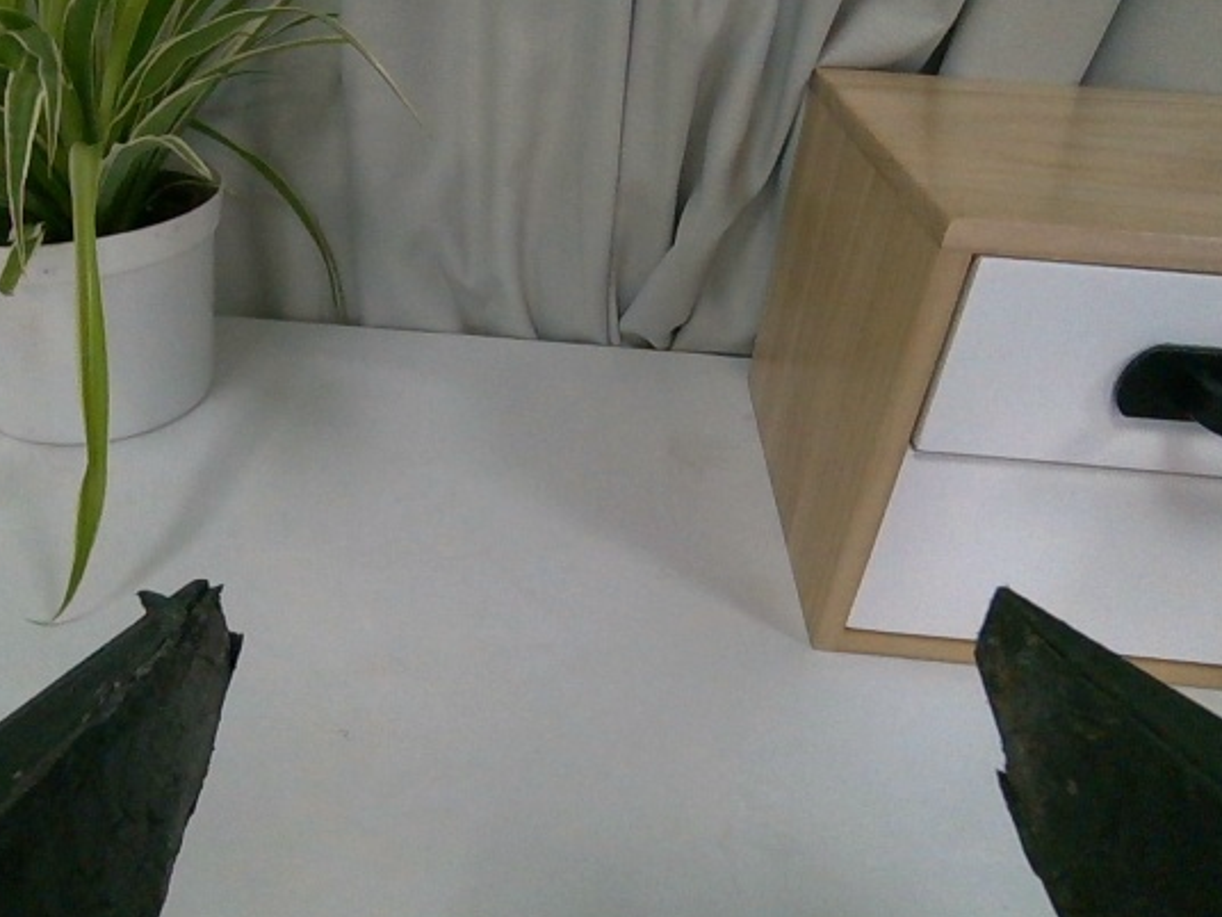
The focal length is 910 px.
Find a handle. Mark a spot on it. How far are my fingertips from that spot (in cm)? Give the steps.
Where the fingertips would meet: at (602, 611), depth ≈ 10.2 cm
Handle: at (1166, 382), depth ≈ 31.5 cm
Forward = object depth - fingertip depth = 31.5 - 10.2 = 21.3 cm
Right of the fingertips ≈ 21.9 cm
Down from the fingertips ≈ -4.1 cm
Straight-line distance = sqrt(forward^2 + right^2 + down^2) = sqrt(21.3^2 + 21.9^2 + (-4.1)^2) = 30.8 cm
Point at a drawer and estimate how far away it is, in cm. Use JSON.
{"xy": [1045, 336], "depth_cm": 31.5}
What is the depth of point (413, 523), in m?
0.485
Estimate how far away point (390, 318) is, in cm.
67.0
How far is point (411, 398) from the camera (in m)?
0.593
